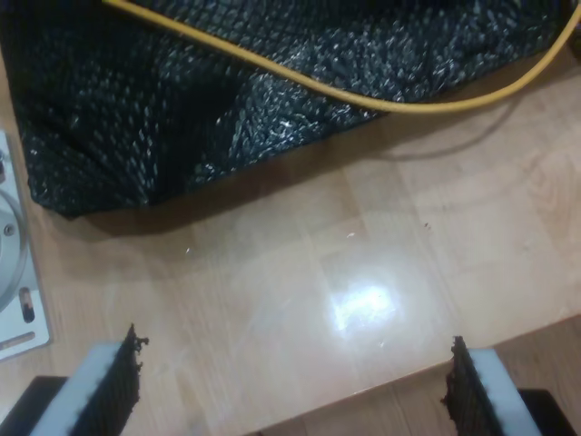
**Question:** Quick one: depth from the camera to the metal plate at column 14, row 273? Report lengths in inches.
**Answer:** Approximately 16.9 inches.

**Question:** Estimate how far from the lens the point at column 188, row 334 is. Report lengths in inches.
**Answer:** It's 16.9 inches away.

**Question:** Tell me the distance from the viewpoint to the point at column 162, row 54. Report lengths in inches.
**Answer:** That's 15.2 inches.

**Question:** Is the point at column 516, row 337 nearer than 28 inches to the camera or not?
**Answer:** yes

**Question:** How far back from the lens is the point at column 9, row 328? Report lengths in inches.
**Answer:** Roughly 16.8 inches.

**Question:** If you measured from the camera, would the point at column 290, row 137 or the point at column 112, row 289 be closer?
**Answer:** The closer one is the point at column 290, row 137.

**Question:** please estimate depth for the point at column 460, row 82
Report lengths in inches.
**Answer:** 14.9 inches.

